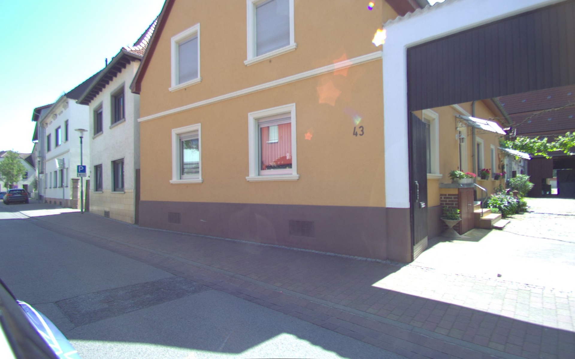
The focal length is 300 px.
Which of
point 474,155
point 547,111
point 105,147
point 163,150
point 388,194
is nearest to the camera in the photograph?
point 547,111

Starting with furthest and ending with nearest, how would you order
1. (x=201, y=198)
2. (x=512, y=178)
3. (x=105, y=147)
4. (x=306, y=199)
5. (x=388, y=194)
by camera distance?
(x=512, y=178)
(x=105, y=147)
(x=201, y=198)
(x=306, y=199)
(x=388, y=194)

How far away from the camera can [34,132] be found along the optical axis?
112 feet

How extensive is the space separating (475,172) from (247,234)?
9241mm

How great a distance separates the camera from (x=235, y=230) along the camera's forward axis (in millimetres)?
8036

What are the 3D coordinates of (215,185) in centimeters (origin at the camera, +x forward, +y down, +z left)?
(871, 18, 197)

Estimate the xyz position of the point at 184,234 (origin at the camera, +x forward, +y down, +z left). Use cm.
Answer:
(943, 171, 310)

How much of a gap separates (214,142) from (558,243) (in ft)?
40.1

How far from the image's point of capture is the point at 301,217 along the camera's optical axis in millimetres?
6869

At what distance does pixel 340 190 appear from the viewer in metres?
6.36

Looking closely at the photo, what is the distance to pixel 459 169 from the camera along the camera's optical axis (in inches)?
391

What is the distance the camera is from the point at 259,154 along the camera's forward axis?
8.02 meters

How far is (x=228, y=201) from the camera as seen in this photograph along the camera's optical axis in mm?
8323

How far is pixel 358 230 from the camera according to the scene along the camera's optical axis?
6052mm

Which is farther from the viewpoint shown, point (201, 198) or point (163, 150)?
point (163, 150)

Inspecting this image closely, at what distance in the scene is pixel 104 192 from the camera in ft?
48.9

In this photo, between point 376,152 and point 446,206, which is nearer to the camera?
point 376,152

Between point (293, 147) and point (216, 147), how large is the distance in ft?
8.43

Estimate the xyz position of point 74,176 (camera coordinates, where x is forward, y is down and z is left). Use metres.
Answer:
(22.53, -0.17, 15.72)

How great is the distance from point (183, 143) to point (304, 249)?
5479 millimetres

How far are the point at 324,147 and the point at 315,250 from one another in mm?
2226

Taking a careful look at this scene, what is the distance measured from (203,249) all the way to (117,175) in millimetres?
7160

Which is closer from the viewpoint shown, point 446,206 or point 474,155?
point 446,206
